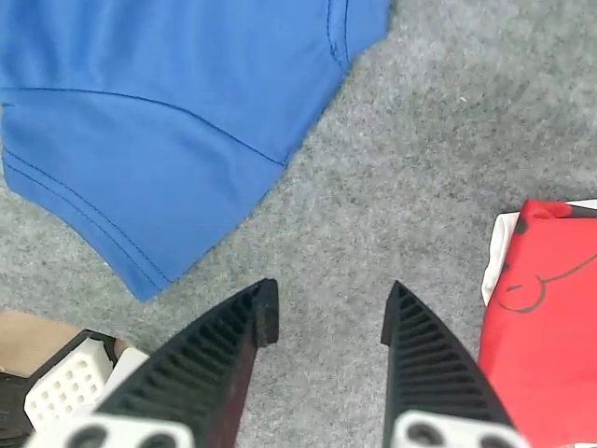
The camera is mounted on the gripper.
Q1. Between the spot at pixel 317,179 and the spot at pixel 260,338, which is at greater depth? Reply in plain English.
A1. The spot at pixel 317,179 sits farther back.

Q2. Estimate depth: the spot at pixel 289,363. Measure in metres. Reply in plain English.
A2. Roughly 0.264 m from the viewpoint.

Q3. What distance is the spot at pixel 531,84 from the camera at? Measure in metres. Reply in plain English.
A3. 0.217 m or so.

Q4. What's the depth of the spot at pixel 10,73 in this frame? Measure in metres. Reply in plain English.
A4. 0.202 m, roughly.

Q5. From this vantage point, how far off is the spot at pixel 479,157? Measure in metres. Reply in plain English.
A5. 0.228 m, roughly.

